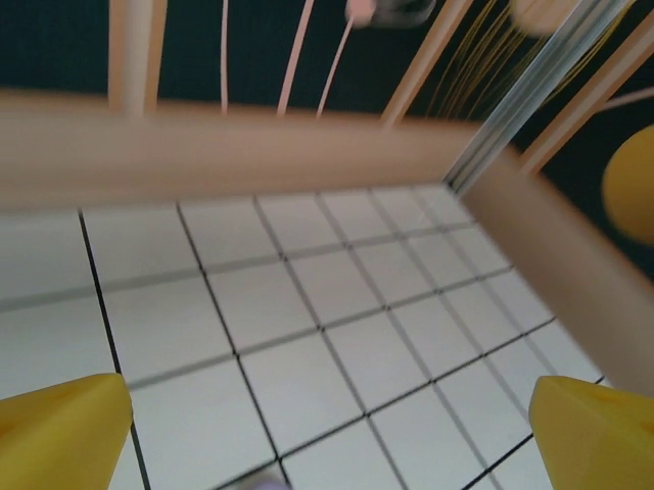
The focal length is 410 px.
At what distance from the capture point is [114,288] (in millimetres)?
381

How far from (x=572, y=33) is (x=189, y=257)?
0.637m

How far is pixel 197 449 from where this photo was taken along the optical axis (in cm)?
32.2

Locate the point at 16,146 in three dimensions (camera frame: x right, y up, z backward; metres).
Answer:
(-0.285, 0.093, -0.369)

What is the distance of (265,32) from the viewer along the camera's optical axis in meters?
0.396

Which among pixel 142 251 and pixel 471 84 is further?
pixel 471 84

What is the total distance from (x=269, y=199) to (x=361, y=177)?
0.607ft

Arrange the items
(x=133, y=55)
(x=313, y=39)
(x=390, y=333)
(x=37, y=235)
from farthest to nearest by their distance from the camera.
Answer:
(x=390, y=333) > (x=313, y=39) > (x=37, y=235) > (x=133, y=55)

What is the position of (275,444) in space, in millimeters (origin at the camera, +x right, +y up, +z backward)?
(-43, -171, -348)

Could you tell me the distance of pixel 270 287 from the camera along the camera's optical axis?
0.453 meters

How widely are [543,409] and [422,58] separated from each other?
0.523 meters

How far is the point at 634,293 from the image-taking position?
599 mm

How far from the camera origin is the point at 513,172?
0.725 m

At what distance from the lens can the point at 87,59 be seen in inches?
13.41

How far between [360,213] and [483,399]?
296mm

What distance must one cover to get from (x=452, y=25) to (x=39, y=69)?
450mm

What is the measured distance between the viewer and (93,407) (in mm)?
81

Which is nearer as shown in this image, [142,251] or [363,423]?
[363,423]

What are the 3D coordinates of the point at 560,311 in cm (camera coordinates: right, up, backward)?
(40.2, -11.0, -68.5)

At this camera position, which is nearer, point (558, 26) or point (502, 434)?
point (502, 434)

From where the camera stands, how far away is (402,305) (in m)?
0.514

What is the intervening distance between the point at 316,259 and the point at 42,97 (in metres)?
0.319

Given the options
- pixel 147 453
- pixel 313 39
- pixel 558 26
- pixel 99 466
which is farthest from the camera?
pixel 558 26
